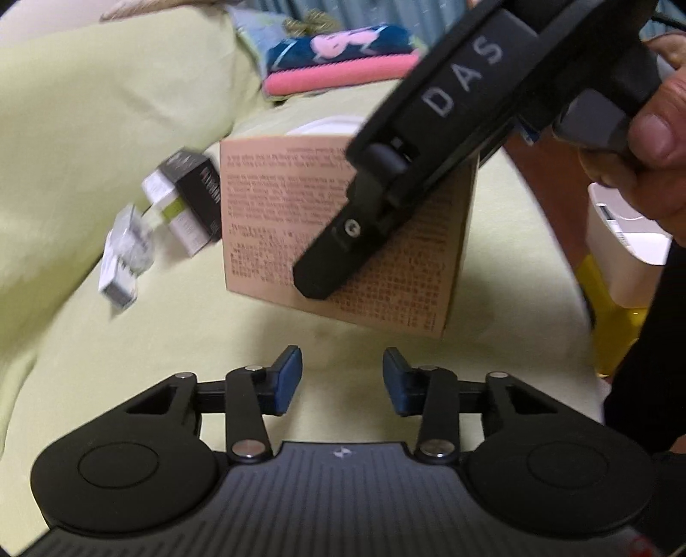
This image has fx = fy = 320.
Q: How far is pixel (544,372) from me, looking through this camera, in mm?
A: Around 139 mm.
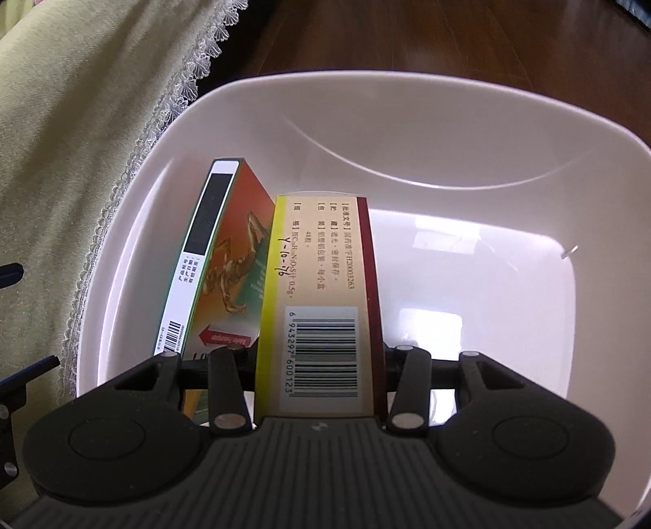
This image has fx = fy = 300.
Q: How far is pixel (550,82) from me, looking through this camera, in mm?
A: Around 418 mm.
